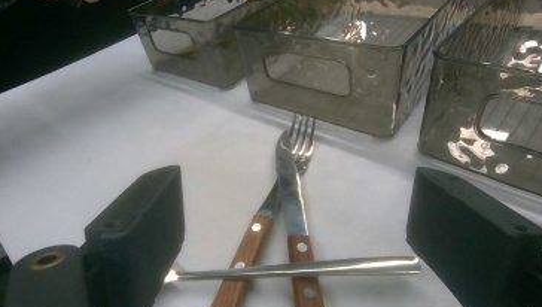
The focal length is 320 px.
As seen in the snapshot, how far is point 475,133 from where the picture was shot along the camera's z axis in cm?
19.9

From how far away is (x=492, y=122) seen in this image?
0.191 metres

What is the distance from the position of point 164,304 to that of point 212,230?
2.14 inches

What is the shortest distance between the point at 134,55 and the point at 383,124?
394 mm

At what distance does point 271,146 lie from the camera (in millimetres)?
275

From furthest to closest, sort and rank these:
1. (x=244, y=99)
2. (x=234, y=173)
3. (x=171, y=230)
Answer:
(x=244, y=99)
(x=234, y=173)
(x=171, y=230)

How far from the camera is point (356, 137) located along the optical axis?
26.7cm

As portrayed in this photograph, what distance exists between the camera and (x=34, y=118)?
1.254 ft

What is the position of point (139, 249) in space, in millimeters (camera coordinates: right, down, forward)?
(-28, 20, 67)

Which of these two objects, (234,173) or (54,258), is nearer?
(54,258)

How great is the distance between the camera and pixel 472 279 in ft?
0.249

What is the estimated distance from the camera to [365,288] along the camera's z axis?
0.172m

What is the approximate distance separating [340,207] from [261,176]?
0.217 ft

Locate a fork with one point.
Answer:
(305, 154)

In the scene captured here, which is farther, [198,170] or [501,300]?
[198,170]

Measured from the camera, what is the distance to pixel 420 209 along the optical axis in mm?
96

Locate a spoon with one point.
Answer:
(301, 268)

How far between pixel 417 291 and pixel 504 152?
0.327ft

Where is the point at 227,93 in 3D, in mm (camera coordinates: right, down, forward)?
(-48, -66, 358)
